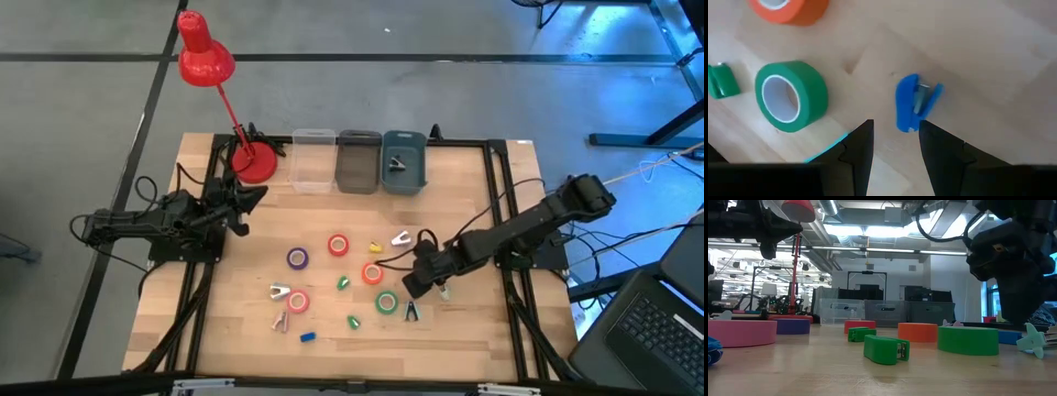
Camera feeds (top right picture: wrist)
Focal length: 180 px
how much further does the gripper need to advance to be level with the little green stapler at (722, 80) 8.9 cm
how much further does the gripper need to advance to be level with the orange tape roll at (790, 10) 4.0 cm
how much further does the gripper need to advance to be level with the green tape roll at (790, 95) 6.2 cm
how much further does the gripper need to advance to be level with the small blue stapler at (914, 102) 1.4 cm
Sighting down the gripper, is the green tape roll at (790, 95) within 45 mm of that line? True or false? False
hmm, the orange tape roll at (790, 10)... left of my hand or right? Left
